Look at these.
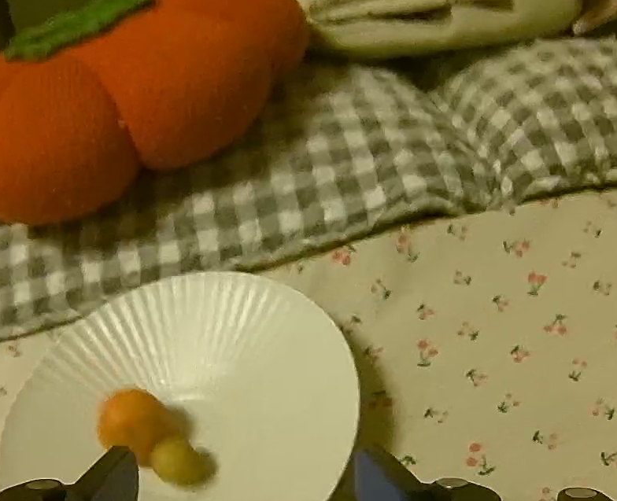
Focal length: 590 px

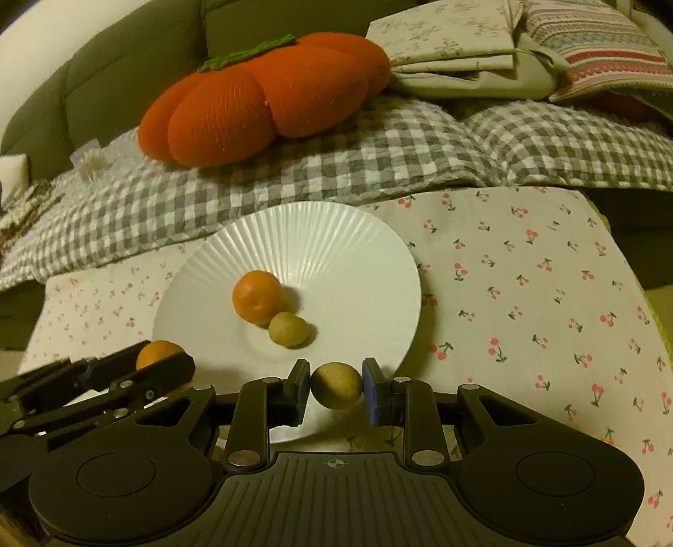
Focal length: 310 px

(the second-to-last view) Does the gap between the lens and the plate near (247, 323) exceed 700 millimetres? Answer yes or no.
no
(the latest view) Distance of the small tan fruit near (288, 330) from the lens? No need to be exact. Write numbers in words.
two hundred twenty-six millimetres
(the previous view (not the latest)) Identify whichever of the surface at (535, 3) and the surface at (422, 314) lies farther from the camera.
the surface at (535, 3)
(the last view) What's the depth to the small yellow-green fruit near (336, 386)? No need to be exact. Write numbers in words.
one hundred twenty-three millimetres
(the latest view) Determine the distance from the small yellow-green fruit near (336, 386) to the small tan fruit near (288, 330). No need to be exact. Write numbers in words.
one hundred nine millimetres
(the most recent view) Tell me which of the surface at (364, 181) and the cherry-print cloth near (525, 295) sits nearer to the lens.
the cherry-print cloth near (525, 295)
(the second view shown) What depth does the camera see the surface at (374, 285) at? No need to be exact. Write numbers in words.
two hundred thirty-six millimetres
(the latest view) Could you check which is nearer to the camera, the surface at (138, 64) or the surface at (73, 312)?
the surface at (73, 312)
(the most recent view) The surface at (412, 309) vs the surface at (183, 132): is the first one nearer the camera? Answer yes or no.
yes
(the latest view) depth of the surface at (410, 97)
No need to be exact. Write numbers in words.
four hundred twenty-three millimetres
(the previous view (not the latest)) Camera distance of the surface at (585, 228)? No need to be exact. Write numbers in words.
three hundred seventy-four millimetres
